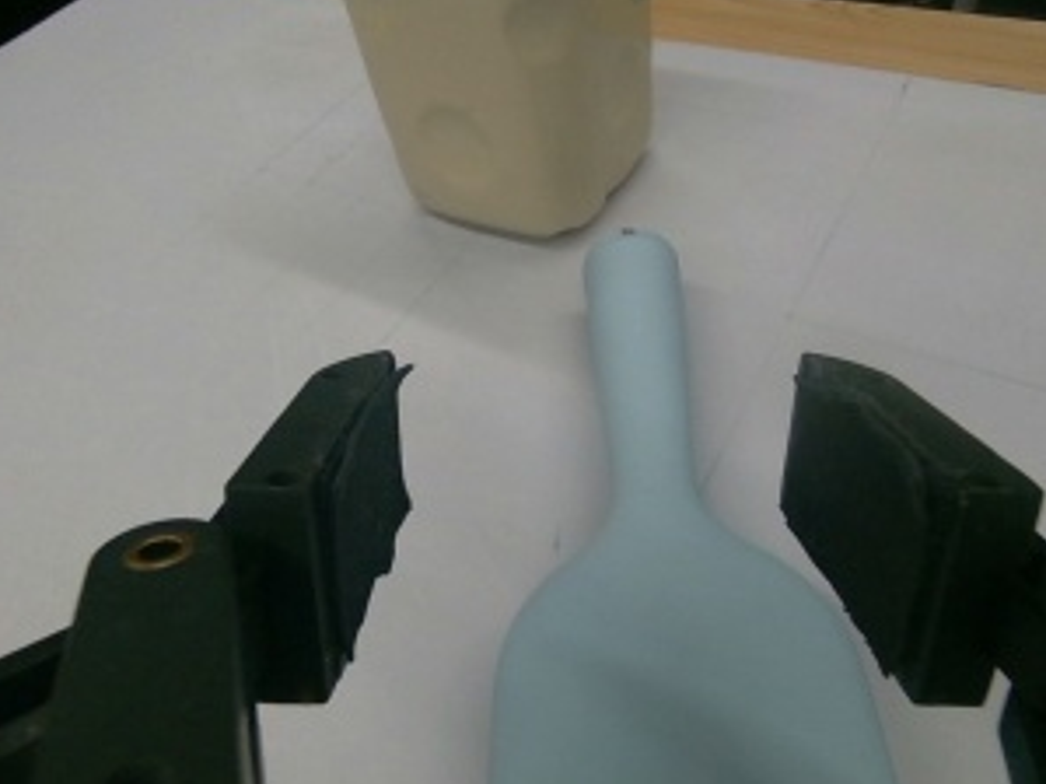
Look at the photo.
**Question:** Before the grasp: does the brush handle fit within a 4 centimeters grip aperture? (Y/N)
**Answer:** Y.

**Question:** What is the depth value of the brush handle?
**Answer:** 21.9 centimeters.

